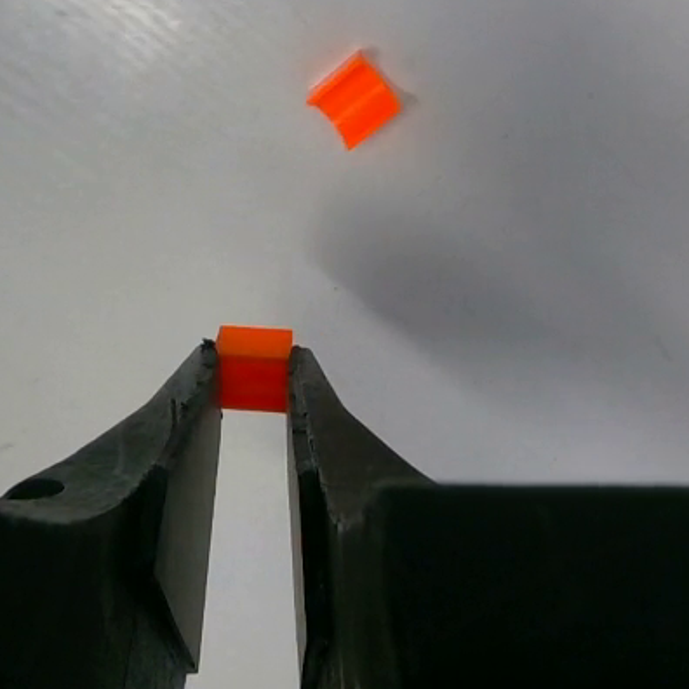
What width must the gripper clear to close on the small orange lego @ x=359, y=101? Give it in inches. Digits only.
0.6
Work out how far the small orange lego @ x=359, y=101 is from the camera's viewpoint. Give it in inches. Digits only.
6.4
